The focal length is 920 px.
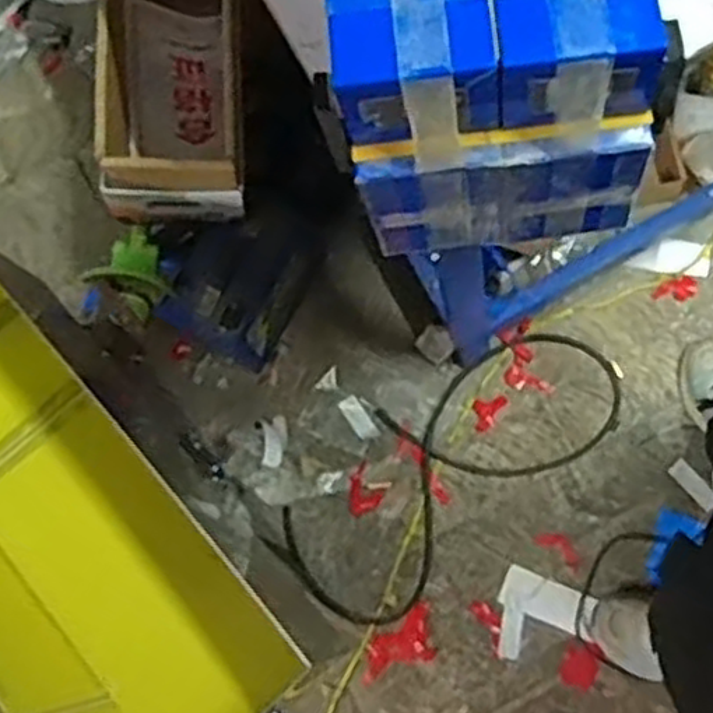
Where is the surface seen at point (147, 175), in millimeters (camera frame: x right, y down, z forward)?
(-272, -241, 1258)

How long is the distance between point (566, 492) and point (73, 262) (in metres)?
0.92

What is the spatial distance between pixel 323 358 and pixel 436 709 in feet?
1.84

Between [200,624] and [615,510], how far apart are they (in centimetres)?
62.3

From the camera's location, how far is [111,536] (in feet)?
4.02

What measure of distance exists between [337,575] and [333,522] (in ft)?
0.26

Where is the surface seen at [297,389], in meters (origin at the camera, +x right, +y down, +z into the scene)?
(-0.089, 0.052, 1.494)

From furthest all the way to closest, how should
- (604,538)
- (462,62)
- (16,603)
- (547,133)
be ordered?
1. (604,538)
2. (16,603)
3. (547,133)
4. (462,62)

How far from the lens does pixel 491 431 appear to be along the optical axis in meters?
1.43

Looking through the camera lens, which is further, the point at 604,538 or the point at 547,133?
the point at 604,538

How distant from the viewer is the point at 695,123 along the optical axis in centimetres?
146.1

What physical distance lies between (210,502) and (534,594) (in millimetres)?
493

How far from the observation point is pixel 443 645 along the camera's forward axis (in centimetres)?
136.5

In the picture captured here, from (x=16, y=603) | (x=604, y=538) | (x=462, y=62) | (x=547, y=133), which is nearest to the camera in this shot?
(x=462, y=62)

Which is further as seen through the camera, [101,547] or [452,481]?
[452,481]

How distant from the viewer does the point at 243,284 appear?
1.43 meters

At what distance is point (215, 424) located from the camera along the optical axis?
1.48 meters

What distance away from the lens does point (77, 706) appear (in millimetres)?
1101

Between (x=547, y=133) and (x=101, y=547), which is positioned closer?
(x=547, y=133)

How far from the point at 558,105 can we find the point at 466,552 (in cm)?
94.3

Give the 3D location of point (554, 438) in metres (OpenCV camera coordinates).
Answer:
(0.314, 0.129, 1.418)

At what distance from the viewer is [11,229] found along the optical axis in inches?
64.41

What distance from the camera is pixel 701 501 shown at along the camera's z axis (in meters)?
1.35
